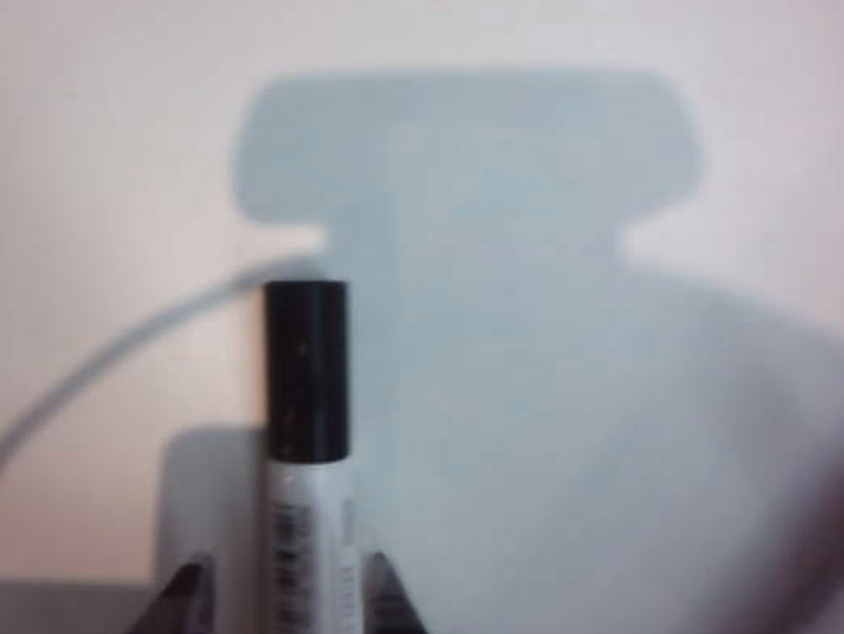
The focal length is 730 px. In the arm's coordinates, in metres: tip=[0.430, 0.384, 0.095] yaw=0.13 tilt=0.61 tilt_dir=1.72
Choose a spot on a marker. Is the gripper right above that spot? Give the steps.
Marker: pixel (304, 431)
Where the gripper would land: (310, 511)
Offset right in the image ≈ -0.001 m
Offset up in the image ≈ 0.013 m
Image right, in the arm's axes = (cos(yaw), sin(yaw)) = (cos(0.13), sin(0.13)) = (0.992, 0.130)
Image up, in the arm's axes = (-sin(yaw), cos(yaw)) = (-0.130, 0.992)
Move = offset right × image right + offset up × image up = -0.001 × (0.992, 0.130) + 0.013 × (-0.130, 0.992) = (-0.003, 0.013) m
New position = tip + move = (0.430, 0.384) + (-0.003, 0.013) = (0.427, 0.397) m
Length of the move = √((-0.003)² + 0.013²) = 0.013 m
Lined up (within 0.02 m)? 0.013 < 0.02, so yes
